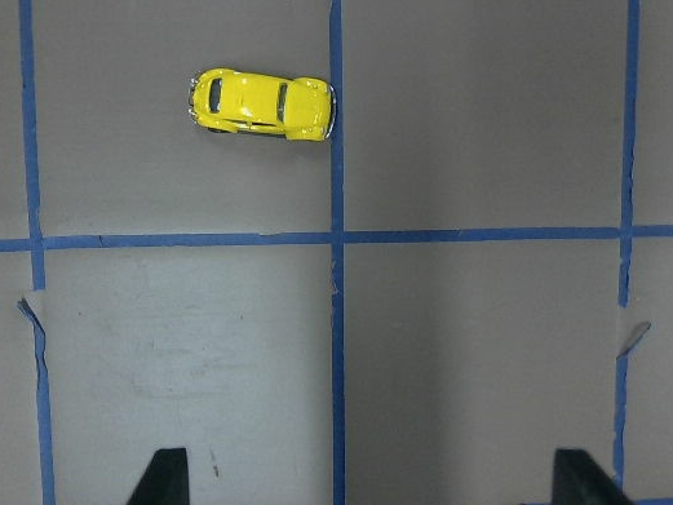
Check whether the distance from the camera to the spot at pixel (52, 390) is below 250 millimetres. (yes/no)
Answer:
No
Check whether the distance from the camera to the spot at pixel (411, 4) is below 700 millimetres. (yes/no)
Answer:
Yes
Check whether the distance from the camera to the spot at pixel (490, 169) is below 300 millimetres. (yes/no)
Answer:
No
Check whether the distance from the camera to the car at (261, 106) is below 300 millimetres. (yes/no)
Answer:
No
Check whether the distance from the camera to the spot at pixel (454, 181) is below 600 millimetres. (yes/no)
Answer:
Yes
Check whether the distance from the camera to the spot at pixel (361, 324) is below 200 millimetres. (yes/no)
Answer:
No
